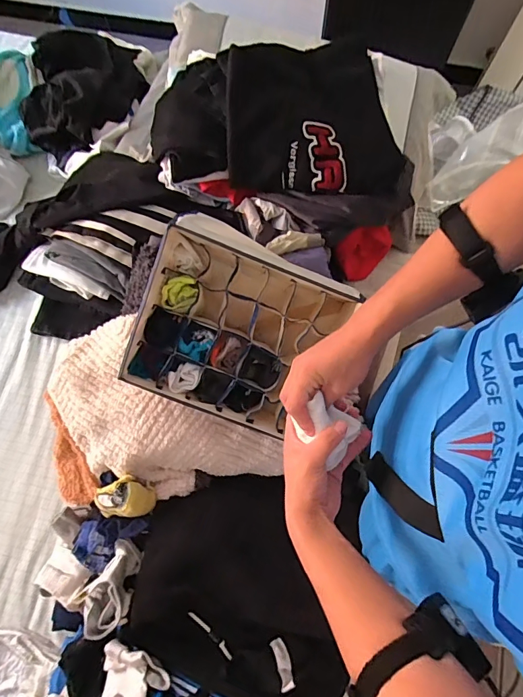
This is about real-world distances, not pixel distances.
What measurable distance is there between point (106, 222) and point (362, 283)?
589 mm

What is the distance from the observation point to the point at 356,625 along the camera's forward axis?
36.2 cm

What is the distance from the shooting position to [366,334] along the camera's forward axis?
452 millimetres

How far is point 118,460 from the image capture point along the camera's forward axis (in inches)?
28.61

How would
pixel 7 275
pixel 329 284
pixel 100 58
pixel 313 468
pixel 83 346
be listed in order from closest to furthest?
1. pixel 313 468
2. pixel 329 284
3. pixel 83 346
4. pixel 7 275
5. pixel 100 58

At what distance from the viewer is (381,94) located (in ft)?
2.847

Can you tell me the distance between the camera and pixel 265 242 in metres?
0.870

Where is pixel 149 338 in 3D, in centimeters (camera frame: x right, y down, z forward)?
(-17.0, -1.5, 62.8)

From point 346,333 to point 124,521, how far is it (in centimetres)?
54.1

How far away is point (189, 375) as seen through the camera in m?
0.646

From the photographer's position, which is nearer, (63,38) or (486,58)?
(63,38)

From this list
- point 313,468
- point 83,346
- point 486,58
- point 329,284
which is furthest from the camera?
point 486,58

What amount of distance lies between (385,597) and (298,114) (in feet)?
2.601

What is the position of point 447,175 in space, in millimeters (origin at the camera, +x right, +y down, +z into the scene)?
(676, -630, 1509)

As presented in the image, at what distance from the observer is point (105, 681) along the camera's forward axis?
715 mm

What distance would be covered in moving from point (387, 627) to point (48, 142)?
1223 mm

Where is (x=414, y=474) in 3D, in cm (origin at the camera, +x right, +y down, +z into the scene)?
(15.6, 12.8, 42.1)

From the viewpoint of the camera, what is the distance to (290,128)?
0.793 metres

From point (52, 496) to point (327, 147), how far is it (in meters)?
0.925

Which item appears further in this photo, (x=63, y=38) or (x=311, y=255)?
(x=63, y=38)

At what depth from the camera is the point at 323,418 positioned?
47.5cm

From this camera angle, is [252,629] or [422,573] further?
[252,629]

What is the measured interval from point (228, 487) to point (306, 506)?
338 millimetres
